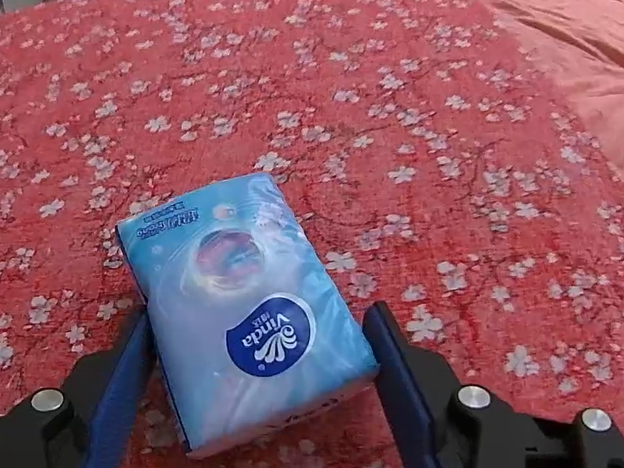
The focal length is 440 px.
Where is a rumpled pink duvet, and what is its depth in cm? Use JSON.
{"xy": [584, 23], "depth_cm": 79.4}
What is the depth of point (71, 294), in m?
0.142
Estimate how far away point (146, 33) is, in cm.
26.4
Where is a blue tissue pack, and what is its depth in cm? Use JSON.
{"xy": [242, 301], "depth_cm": 10.5}
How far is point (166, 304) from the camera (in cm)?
10.7
